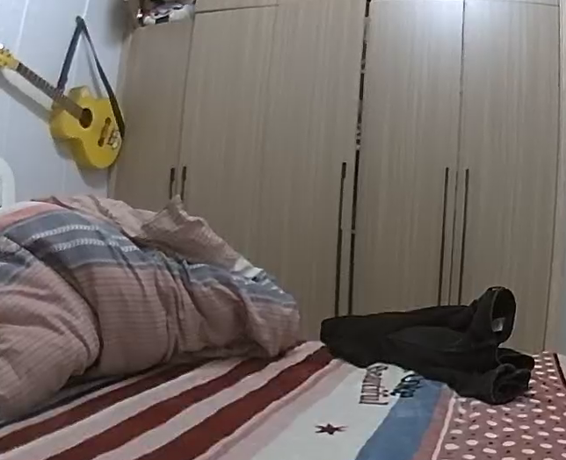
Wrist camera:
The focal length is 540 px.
Query: Pixel (281,397) closer than pixel (551,285)? Yes or no?
Result: Yes
Query: Estimate, in the real 3D scene, the distance from pixel (380,93) to pixel (551,285).
Result: 1.07 m
Query: Please determine how far apart pixel (387,61) and pixel (402,101) are.
Result: 0.20 m
Query: Under 5.5 m from the camera, pixel (387,61)? Yes or no?
Result: Yes
Query: How far does pixel (281,397) sit from pixel (549,15)?
Result: 1.95 m
Query: Give me the depth of pixel (549,15).
Result: 1.99 m
Query: I need to know: is pixel (402,101) over 5 m from the camera? Yes or no?
Result: No
